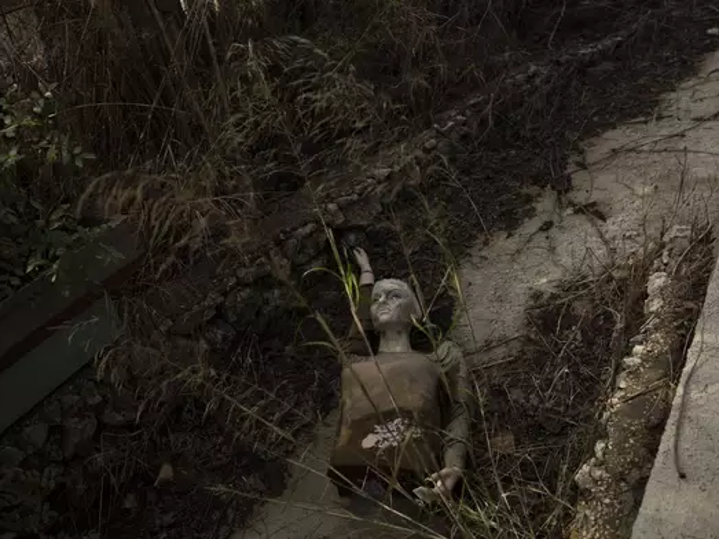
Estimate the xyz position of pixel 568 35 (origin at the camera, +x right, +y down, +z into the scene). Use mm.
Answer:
(1310, -1469, 4703)

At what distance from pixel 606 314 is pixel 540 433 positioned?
23.3 inches

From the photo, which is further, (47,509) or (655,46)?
(655,46)

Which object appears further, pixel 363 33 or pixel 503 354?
pixel 363 33

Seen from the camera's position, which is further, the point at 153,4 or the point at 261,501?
the point at 153,4

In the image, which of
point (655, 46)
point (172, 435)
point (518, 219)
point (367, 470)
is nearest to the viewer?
point (367, 470)

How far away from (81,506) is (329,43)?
92.6 inches

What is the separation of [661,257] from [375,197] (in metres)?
1.28

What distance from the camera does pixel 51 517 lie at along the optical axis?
248cm

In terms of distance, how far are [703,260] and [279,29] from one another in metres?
2.20

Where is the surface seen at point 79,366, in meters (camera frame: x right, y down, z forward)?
(-1.00, 0.34, 2.69)

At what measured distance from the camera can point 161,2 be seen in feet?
10.6

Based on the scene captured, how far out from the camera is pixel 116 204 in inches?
113

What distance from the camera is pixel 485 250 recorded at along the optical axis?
3421 millimetres

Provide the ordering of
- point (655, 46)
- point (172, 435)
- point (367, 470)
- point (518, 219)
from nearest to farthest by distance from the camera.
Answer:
point (367, 470) → point (172, 435) → point (518, 219) → point (655, 46)

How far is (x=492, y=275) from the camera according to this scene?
3.27 metres

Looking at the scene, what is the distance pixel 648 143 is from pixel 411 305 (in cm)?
174

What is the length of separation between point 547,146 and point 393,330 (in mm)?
1689

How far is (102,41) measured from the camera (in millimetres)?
3107

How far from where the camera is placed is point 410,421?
2.27 metres

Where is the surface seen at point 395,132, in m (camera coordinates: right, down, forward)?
(0.18, -0.67, 3.69)

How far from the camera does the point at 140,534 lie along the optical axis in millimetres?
2572

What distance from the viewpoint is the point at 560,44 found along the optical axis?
15.0 ft
